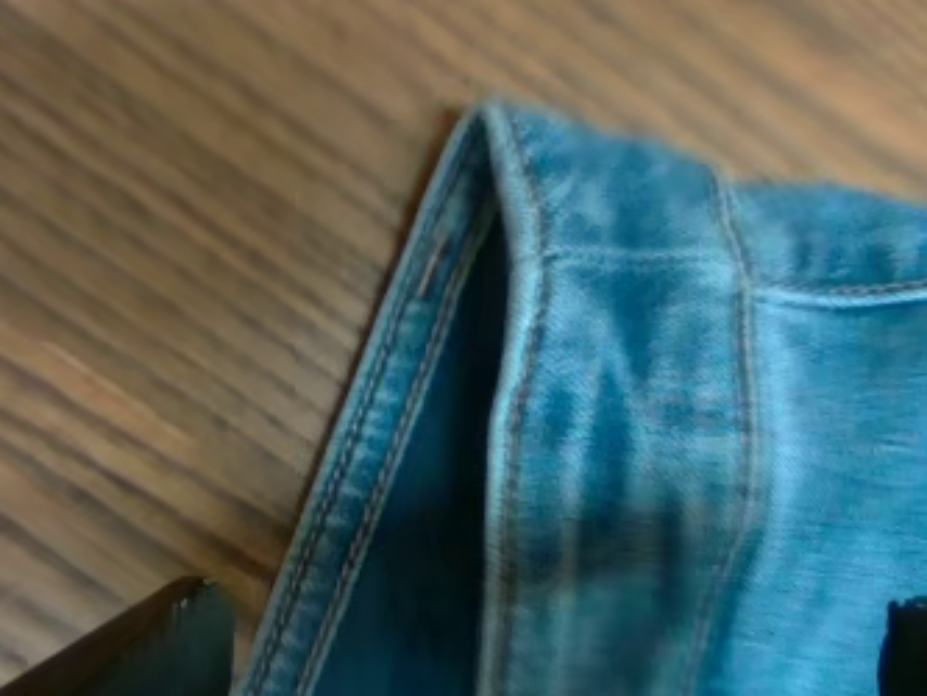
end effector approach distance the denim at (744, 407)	4 centimetres.
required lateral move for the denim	Right.
